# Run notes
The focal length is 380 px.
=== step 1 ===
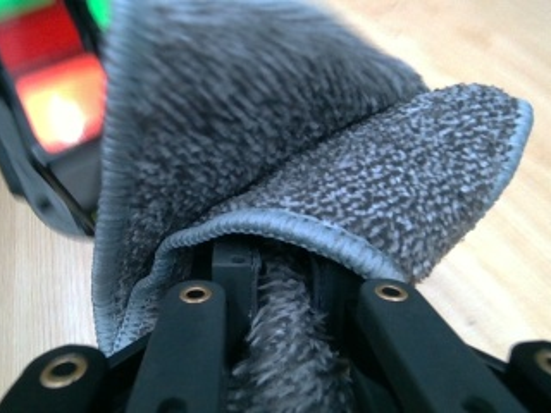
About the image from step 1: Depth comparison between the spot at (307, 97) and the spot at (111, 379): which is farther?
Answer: spot at (307, 97)
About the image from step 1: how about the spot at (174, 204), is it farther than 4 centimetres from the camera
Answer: Yep
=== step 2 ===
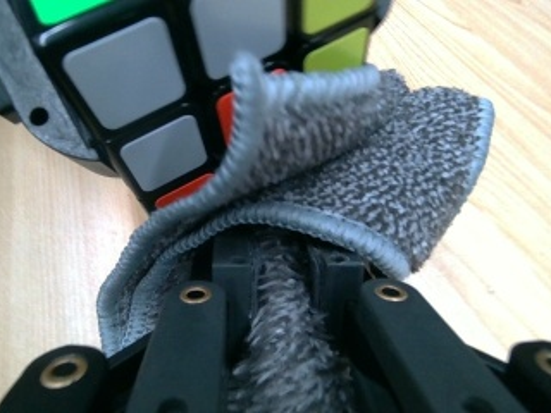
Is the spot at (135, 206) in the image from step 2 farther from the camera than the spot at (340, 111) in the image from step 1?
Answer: Yep
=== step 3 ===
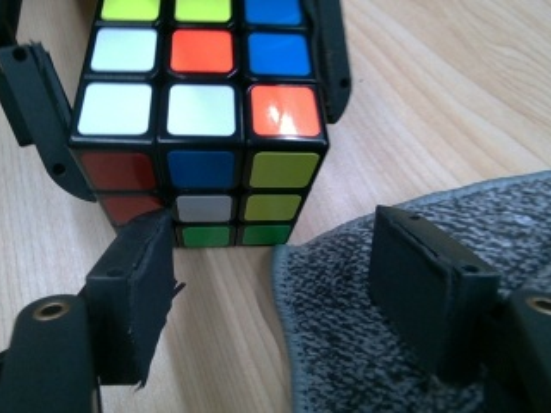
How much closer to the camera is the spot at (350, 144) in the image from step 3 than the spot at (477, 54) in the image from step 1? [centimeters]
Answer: 18.5
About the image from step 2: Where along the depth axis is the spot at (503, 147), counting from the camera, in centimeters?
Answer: 23.5
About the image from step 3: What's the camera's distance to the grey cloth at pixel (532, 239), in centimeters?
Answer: 10.0
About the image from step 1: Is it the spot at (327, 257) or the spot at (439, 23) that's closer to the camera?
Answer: spot at (327, 257)
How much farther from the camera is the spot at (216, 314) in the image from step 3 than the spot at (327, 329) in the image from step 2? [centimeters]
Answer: 3.9
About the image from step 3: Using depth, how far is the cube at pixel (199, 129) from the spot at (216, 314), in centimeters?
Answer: 6.6
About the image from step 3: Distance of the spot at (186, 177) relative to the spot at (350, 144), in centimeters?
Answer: 8.4
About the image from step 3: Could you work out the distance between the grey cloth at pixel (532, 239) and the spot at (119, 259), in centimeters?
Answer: 9.9
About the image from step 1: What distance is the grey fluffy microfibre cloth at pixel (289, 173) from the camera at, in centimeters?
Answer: 9.1
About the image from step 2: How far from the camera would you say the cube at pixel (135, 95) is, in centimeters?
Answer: 8.9
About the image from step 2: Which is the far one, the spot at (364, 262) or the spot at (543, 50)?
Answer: spot at (543, 50)
